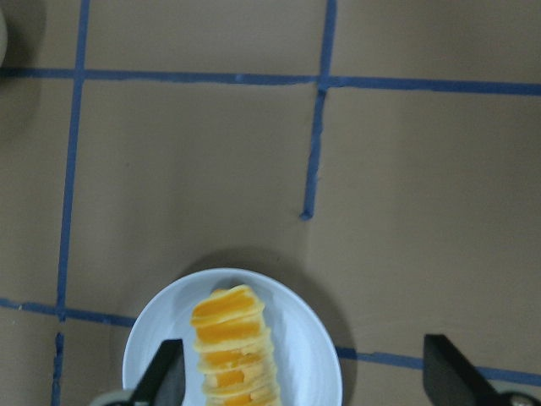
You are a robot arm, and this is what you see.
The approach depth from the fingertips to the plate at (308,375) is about 18.2 cm.
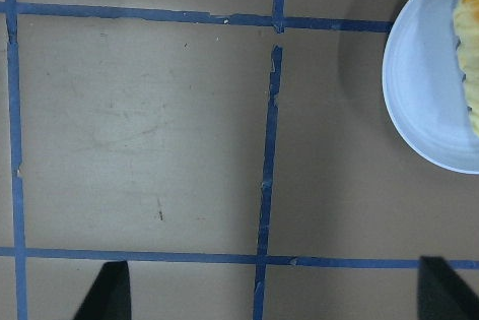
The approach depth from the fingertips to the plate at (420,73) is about 28.9 cm.
